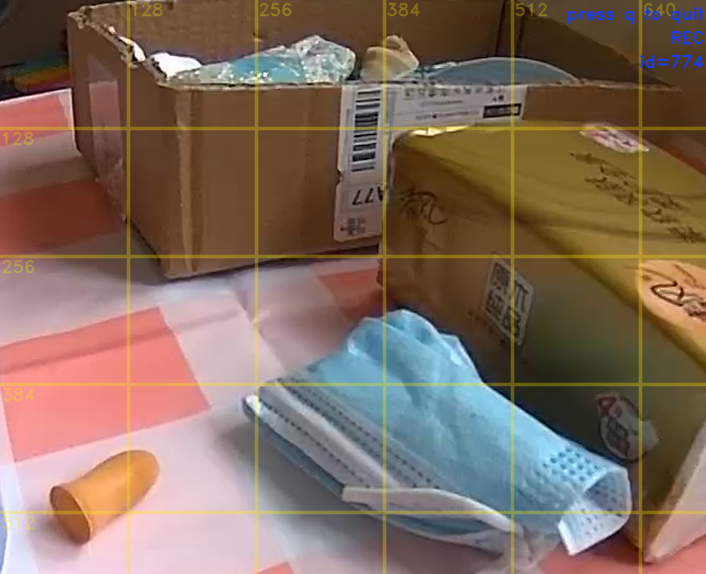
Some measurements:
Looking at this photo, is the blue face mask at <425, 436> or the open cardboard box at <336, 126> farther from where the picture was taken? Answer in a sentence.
In this photo, of the blue face mask at <425, 436> and the open cardboard box at <336, 126>, the more distant one is the open cardboard box.
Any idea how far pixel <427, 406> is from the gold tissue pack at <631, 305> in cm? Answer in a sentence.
Taking depth into account, pixel <427, 406> and the gold tissue pack at <631, 305> are 5.2 centimetres apart.
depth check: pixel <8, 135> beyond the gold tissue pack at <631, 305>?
Yes.
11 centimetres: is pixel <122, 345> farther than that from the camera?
Yes.
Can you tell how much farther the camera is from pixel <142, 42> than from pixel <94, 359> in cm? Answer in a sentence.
With pixel <94, 359> set to zero depth, pixel <142, 42> sits at 11.1 centimetres.
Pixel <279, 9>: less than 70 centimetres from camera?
Yes.
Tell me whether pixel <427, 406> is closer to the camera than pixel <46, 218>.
Yes.
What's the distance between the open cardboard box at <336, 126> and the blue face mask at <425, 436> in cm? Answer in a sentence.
The real-world distance between the open cardboard box at <336, 126> and the blue face mask at <425, 436> is approximately 12.2 centimetres.
